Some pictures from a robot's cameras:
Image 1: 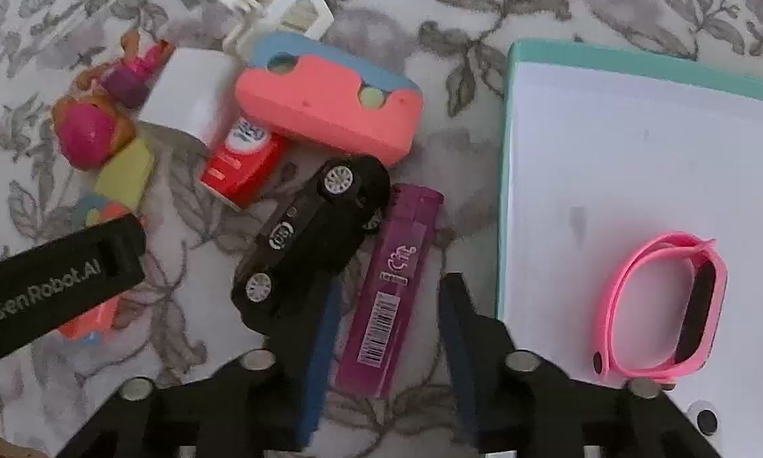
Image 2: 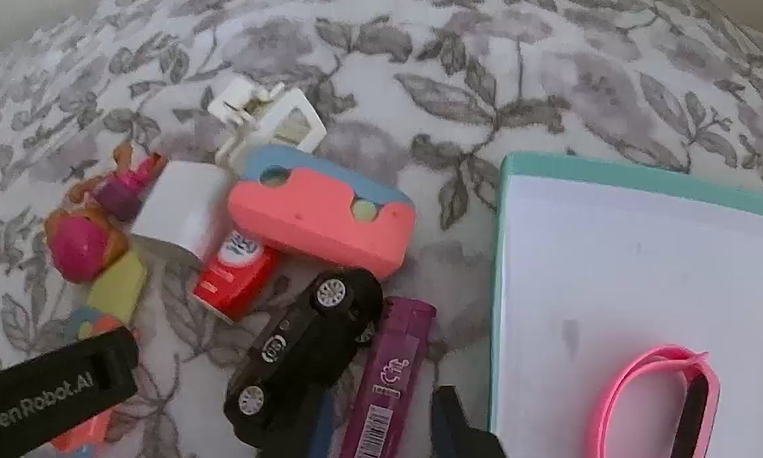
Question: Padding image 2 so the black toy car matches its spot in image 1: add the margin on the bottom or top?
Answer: Bottom.

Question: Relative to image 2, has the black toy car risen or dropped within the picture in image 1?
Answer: Risen.

